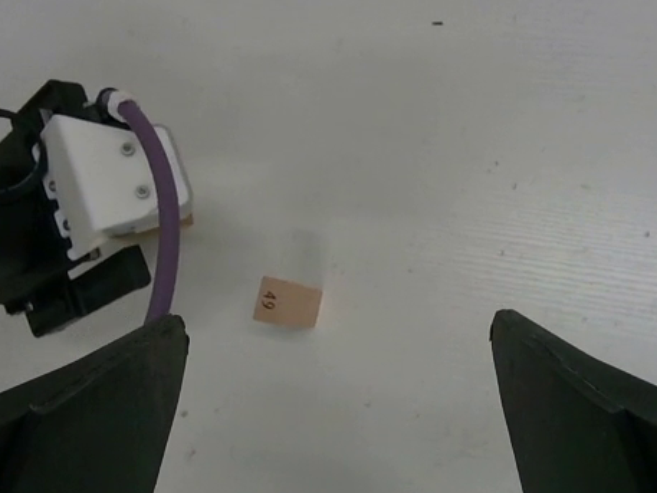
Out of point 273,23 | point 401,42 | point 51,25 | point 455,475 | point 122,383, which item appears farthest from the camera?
point 51,25

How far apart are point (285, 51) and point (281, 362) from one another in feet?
0.732

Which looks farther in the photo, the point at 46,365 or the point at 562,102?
the point at 46,365

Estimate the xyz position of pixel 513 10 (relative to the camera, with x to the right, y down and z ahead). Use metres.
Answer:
(0.125, -0.160, 0.378)

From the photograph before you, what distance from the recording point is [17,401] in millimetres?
91

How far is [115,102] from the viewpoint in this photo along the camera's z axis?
24.0 centimetres

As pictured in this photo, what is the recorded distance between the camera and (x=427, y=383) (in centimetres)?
35.5

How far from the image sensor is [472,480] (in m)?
0.339

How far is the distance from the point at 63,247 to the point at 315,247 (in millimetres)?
161

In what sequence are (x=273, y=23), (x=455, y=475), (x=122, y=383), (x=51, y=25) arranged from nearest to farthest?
(x=122, y=383) → (x=455, y=475) → (x=273, y=23) → (x=51, y=25)

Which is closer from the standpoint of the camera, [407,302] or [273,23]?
[407,302]

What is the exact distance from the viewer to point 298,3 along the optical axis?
42.0 cm

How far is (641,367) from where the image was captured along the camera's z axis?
324 millimetres

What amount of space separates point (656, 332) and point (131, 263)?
11.88 inches

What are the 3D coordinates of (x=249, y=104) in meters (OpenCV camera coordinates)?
(-0.057, -0.104, 0.418)

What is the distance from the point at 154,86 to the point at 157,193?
0.782 ft

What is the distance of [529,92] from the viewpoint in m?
0.367

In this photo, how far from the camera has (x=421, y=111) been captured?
0.383 meters

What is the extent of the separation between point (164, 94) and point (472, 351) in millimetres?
294

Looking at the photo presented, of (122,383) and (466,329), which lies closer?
(122,383)

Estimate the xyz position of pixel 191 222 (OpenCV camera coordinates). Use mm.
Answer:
(-97, -17, 412)

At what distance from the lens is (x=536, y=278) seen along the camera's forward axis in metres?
0.347

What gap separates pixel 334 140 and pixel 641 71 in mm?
204
